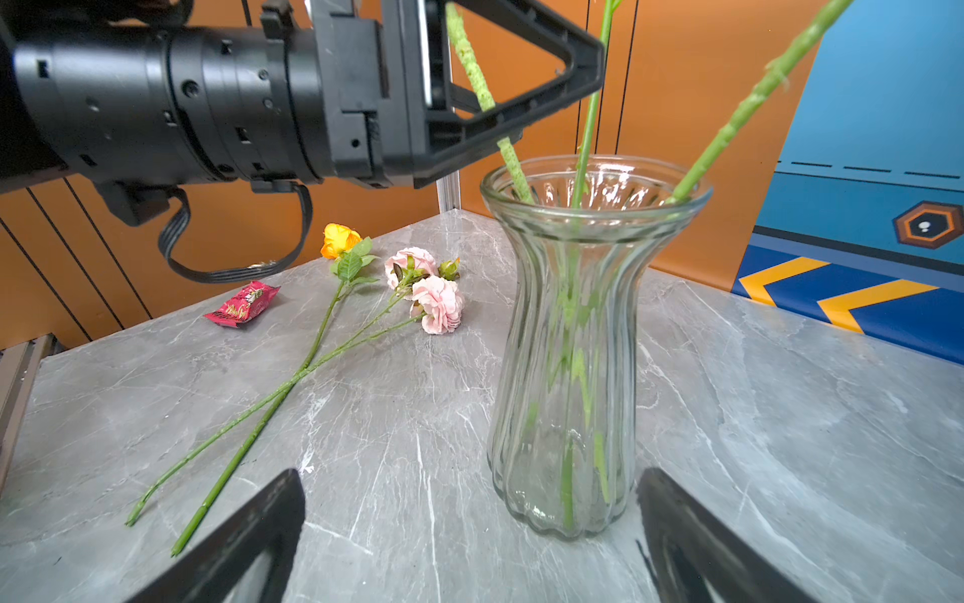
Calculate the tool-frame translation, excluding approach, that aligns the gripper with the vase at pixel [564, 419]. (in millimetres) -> The alignment correction needed for the vase at pixel [564, 419] in the end effector's frame is 54 millimeters to the right and 56 millimeters down.
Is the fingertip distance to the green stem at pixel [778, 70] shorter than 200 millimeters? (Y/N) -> Y
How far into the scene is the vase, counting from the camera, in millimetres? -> 186 millimeters or so.
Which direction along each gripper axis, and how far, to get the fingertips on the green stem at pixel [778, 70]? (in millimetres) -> It's 92 millimeters to the right, 97 millimeters up and 53 millimeters forward.
